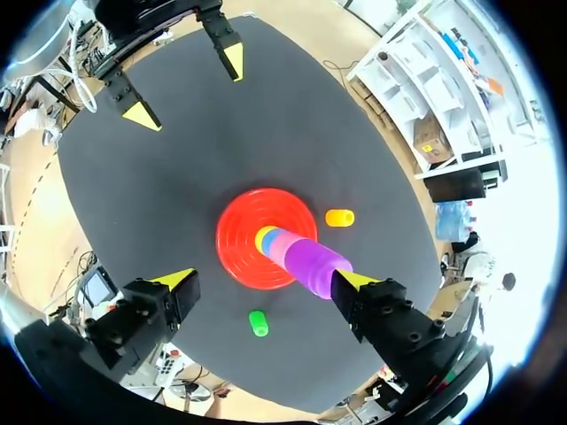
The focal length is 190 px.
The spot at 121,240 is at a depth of 10 inches.
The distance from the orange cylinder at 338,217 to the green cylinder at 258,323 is 9 inches.
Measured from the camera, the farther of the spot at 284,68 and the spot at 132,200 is the spot at 284,68.
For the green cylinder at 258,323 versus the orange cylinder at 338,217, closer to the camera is the green cylinder.
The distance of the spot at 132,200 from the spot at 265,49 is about 17 inches.
